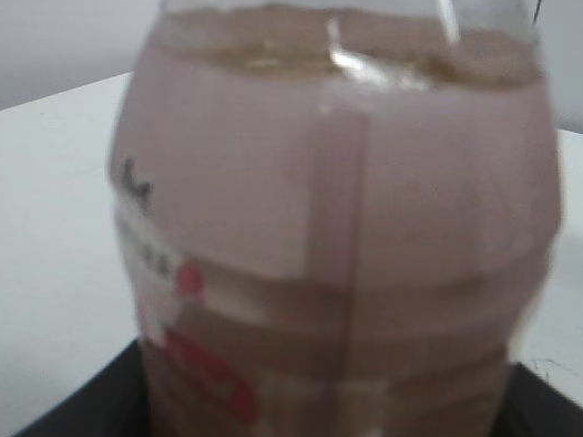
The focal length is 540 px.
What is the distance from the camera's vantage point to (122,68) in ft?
1.982

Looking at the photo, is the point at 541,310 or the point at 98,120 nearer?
the point at 541,310

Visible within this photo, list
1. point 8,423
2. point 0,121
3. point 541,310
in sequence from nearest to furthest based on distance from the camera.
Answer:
point 8,423 < point 541,310 < point 0,121

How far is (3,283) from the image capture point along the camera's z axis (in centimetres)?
27.9

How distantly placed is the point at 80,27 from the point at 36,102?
0.369ft

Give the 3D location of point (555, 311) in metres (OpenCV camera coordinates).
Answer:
(0.133, 0.046, 0.279)

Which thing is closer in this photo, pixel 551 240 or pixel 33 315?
pixel 33 315

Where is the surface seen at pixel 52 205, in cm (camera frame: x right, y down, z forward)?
(-14.9, -0.9, 34.3)

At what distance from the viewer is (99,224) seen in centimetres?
33.0

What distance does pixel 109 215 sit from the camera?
0.338 m

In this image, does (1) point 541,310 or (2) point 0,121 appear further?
(2) point 0,121

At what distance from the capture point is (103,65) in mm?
585

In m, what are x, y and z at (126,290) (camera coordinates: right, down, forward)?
(-0.083, 0.036, 0.281)

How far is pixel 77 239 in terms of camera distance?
31.5cm

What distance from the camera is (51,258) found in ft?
0.981

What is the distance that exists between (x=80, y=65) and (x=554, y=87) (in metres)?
0.461

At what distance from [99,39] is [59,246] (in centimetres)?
33.7

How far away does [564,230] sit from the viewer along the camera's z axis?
0.341m

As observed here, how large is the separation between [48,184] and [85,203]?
0.122 ft

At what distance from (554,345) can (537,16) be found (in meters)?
0.306

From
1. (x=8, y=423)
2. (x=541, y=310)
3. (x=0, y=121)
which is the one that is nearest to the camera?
(x=8, y=423)

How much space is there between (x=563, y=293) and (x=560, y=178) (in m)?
0.138

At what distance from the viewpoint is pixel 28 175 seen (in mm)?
372
